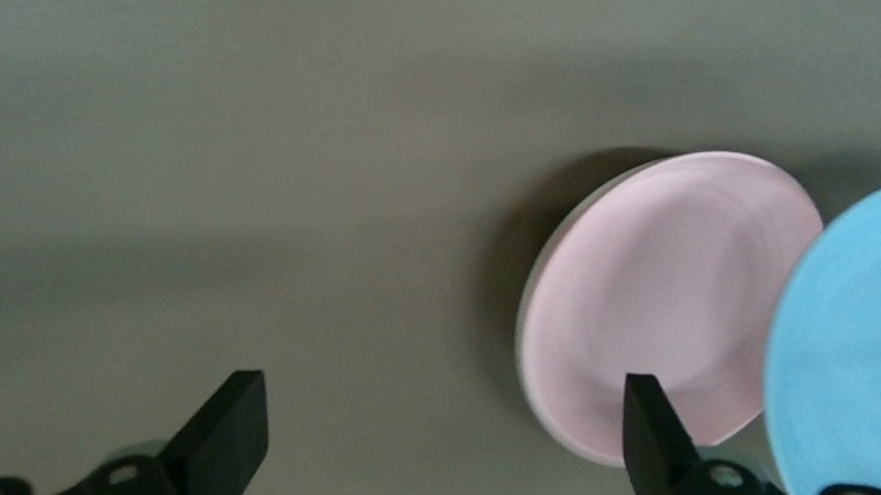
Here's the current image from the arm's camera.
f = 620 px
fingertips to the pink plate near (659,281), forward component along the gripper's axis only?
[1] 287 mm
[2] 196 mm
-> [2]
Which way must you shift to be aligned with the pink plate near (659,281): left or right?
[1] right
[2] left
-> [1]
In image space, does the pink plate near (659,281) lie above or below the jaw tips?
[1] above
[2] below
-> [1]
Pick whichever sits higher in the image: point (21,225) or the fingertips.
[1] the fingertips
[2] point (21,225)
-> [2]
